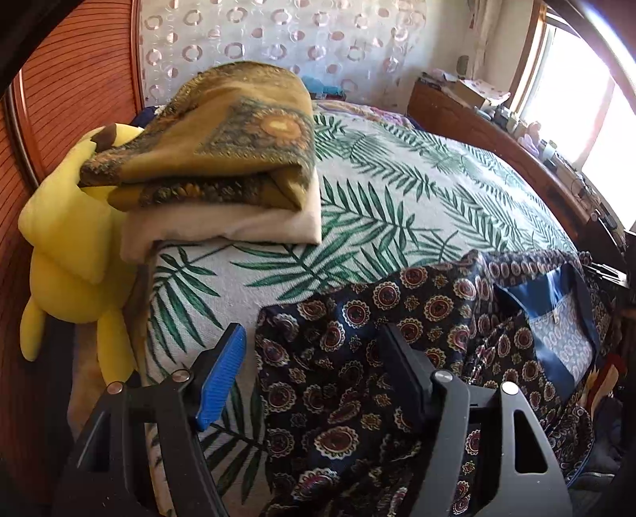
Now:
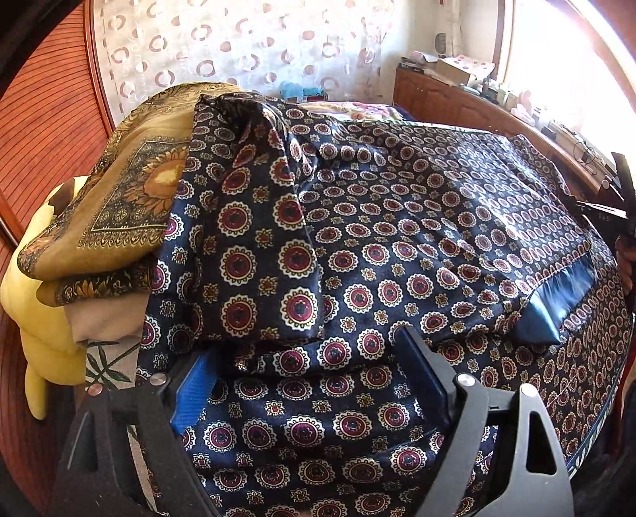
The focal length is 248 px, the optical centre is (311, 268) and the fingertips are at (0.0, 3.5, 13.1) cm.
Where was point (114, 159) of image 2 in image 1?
[191, 104]
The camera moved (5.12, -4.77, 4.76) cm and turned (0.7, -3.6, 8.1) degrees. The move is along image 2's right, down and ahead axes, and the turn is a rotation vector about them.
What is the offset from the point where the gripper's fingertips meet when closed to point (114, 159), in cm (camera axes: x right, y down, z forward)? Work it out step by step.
In image 1: (191, 104)
Lens distortion: too large to triangulate
Depth ≈ 15.5 cm
Right of the camera ≈ -18.1 cm
Down from the camera ≈ -10.0 cm
From the fingertips = (right, down, depth) - fingertips = (-18.1, -10.0, 15.5) - (0.0, 3.5, 13.1) = (-18.1, -13.5, 2.4) cm
Between the fingers? no
